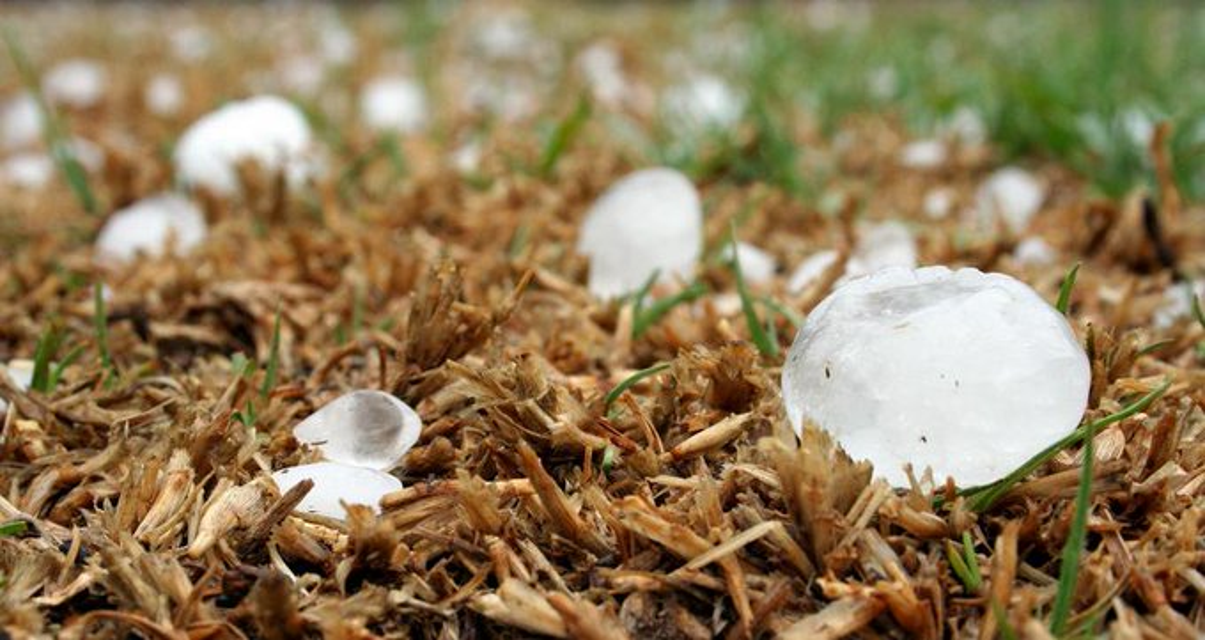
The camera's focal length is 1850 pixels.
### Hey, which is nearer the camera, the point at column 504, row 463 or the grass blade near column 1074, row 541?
The grass blade near column 1074, row 541.

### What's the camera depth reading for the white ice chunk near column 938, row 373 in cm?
Around 18.6 cm.

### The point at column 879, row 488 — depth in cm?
Around 18.6 cm.

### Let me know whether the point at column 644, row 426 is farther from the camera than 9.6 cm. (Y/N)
Y.

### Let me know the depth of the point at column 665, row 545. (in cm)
Around 18.7 cm.

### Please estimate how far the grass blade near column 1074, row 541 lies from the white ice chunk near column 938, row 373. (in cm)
Around 2.3 cm.

